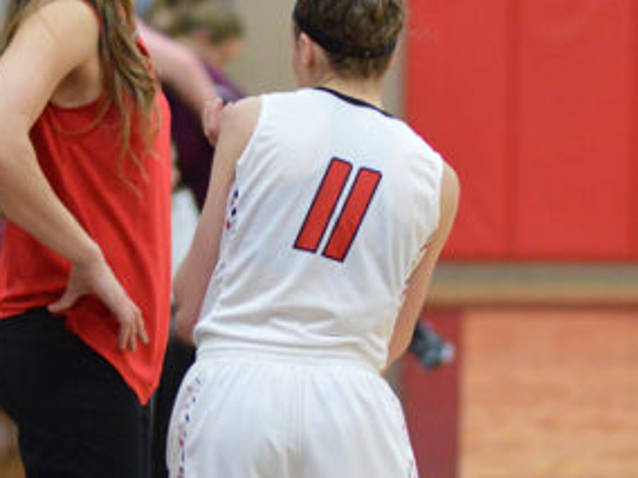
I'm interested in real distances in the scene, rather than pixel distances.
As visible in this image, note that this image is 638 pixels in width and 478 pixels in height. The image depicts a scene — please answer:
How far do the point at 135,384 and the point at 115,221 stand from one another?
0.72 ft

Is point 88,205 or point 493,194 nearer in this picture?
point 88,205

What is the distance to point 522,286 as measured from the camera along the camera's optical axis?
20.1 meters

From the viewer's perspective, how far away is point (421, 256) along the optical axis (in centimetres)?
513

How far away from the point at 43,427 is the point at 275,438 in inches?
14.1

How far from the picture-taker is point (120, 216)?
5.00 metres

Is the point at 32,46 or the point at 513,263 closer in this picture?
the point at 32,46

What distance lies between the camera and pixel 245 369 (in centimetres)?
485

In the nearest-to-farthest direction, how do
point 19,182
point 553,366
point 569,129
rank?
1. point 19,182
2. point 553,366
3. point 569,129

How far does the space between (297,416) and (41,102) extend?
0.50 meters

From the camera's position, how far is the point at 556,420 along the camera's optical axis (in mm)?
12816

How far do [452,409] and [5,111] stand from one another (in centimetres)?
860

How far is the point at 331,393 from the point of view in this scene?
15.8 feet

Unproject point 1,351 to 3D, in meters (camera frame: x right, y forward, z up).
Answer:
(-0.42, 5.05, -0.15)

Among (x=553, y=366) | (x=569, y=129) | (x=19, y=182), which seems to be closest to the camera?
(x=19, y=182)

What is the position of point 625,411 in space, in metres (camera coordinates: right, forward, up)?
(1.04, 13.10, -0.59)

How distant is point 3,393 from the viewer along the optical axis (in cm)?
513

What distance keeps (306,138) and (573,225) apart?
1537cm

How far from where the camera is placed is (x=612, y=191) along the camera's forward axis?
2010 centimetres

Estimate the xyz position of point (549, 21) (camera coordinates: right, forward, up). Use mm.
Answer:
(1189, 20005, 1126)

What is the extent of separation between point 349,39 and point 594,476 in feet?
20.9

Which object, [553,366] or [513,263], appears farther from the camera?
[513,263]

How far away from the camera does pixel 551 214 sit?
20.1 m
